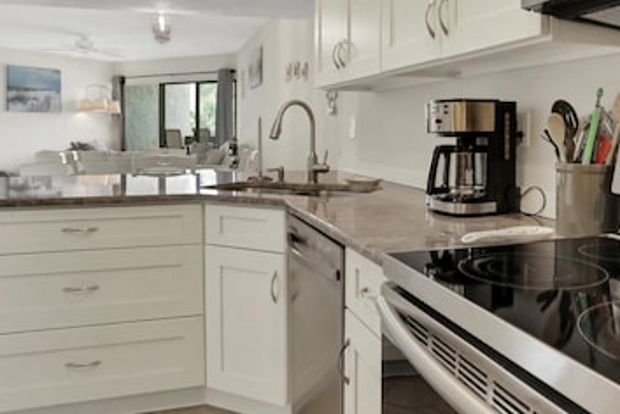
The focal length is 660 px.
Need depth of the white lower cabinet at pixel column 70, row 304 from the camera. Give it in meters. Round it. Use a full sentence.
In this image, the depth of the white lower cabinet at pixel column 70, row 304 is roughly 2.18 m.
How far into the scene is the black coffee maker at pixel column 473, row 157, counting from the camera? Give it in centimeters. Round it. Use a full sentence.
The z-distance from the camera to the black coffee maker at pixel column 473, row 157 is 177 cm.
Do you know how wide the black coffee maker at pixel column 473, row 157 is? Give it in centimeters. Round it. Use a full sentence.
Measured across, the black coffee maker at pixel column 473, row 157 comes to 22 cm.
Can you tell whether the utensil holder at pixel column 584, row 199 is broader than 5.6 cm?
Yes
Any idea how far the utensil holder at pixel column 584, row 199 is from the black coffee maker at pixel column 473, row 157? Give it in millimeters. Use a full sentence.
The utensil holder at pixel column 584, row 199 and the black coffee maker at pixel column 473, row 157 are 399 mm apart.
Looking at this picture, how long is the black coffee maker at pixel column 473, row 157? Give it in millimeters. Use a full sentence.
The longest side of the black coffee maker at pixel column 473, row 157 is approximately 306 mm.
